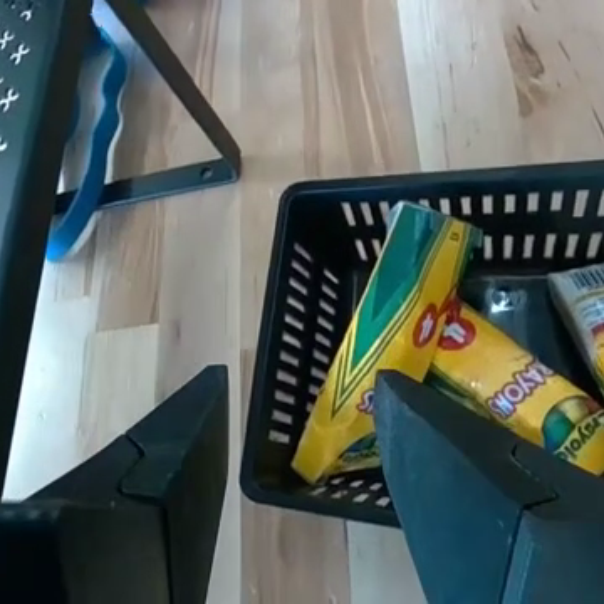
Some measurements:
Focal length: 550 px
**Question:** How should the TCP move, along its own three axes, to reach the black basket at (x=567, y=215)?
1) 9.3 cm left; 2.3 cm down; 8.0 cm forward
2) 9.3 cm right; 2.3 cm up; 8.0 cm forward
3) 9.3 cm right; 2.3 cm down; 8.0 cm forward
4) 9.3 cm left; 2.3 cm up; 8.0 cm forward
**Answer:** 2

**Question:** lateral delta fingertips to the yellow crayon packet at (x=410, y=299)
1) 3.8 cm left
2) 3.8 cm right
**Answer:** 2

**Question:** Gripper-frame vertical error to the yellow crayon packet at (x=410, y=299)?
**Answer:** 0.1 cm up

